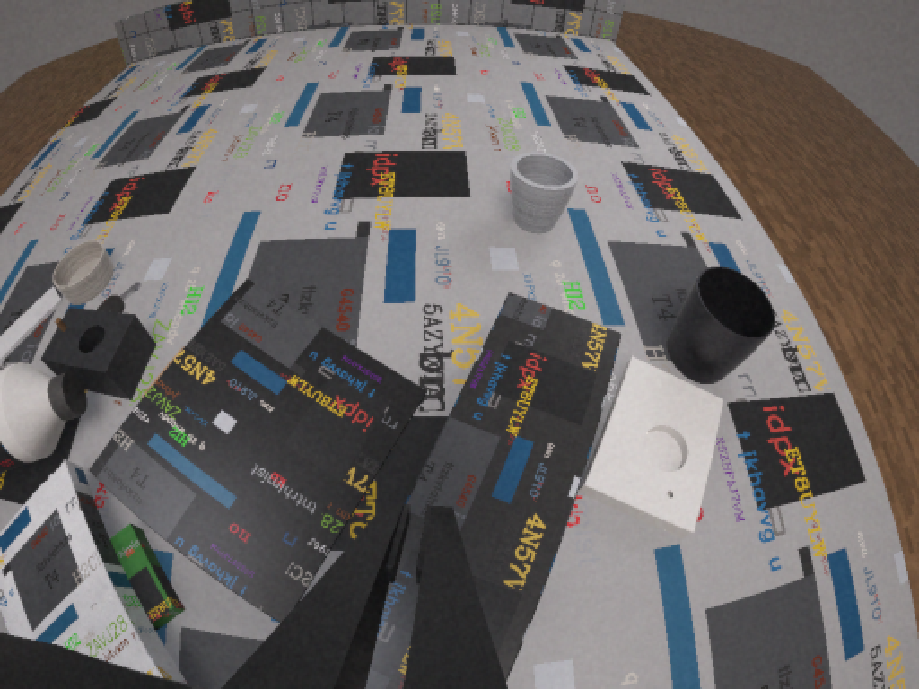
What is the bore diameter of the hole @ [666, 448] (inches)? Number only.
1.2
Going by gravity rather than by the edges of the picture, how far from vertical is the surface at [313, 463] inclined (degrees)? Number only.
76
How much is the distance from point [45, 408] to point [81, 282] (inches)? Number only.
5.4
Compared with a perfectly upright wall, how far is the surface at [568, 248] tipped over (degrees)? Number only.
90
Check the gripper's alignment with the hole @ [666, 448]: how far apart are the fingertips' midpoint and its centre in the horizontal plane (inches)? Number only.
6.0
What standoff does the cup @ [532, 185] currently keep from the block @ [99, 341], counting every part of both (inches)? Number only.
11.5
